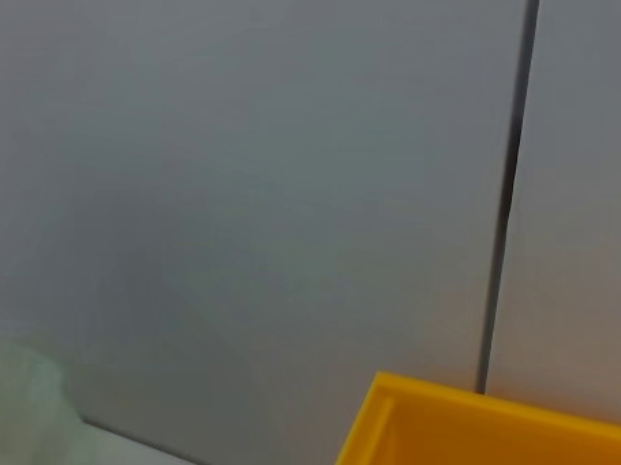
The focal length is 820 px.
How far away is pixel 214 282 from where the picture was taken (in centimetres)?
38.0

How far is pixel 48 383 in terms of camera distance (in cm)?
43.4

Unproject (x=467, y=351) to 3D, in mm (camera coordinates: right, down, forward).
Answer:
(63, 48, 330)

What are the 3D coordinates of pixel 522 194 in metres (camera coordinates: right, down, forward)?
(0.073, -0.013, 0.284)

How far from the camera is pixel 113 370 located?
1.473ft

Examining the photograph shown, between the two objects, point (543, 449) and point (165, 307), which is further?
point (165, 307)

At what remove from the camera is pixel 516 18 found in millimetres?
257

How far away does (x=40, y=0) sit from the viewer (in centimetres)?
35.8

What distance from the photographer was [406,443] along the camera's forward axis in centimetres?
34.6

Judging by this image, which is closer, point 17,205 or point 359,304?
point 359,304

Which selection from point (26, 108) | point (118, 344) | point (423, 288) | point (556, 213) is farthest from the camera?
point (118, 344)

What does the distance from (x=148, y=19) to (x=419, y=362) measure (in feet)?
0.580

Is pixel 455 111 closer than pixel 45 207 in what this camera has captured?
Yes

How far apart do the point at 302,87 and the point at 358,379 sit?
0.133 metres

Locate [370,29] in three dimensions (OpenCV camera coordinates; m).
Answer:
(0.021, -0.070, 0.285)

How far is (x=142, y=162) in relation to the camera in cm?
36.7

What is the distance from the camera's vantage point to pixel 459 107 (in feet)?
0.925

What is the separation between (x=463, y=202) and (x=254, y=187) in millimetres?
92

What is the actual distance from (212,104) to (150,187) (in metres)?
0.056

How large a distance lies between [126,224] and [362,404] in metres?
0.141

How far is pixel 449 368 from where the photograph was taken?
1.111ft

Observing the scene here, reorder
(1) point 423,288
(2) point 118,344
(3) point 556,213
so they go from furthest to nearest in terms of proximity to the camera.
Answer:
(2) point 118,344 > (1) point 423,288 > (3) point 556,213

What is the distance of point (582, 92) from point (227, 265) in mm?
177
